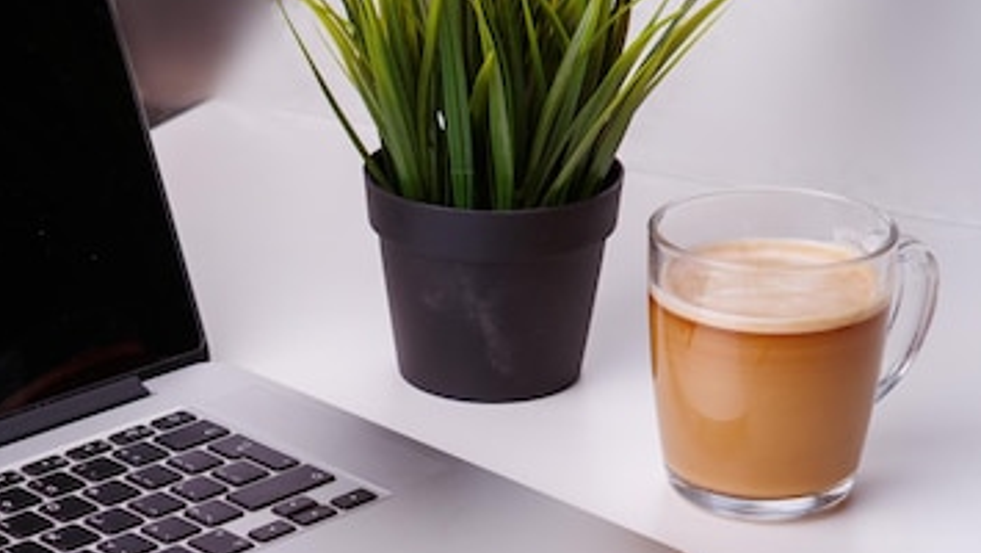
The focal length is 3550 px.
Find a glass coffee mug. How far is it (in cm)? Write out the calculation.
Pixel: (777, 341)
Endpoints: (736, 515), (813, 192)
Apparent size = √((813 − 736)² + (515 − 192)²) = 332 px
Real size ≈ 10.8 cm
Distance = focal length × real size / apparent size = 3550 × 10.8 / 332 = 115.5 cm
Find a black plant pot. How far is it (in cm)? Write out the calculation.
Pixel: (493, 291)
Endpoints: (391, 302), (598, 275)
Apparent size = √((598 − 391)² + (302 − 275)²) = 209 px
Real size ≈ 7.4 cm
Distance = focal length × real size / apparent size = 3550 × 7.4 / 209 = 125.7 cm
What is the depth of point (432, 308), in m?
1.26
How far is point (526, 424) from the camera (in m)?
1.26
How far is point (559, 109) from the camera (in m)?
1.23
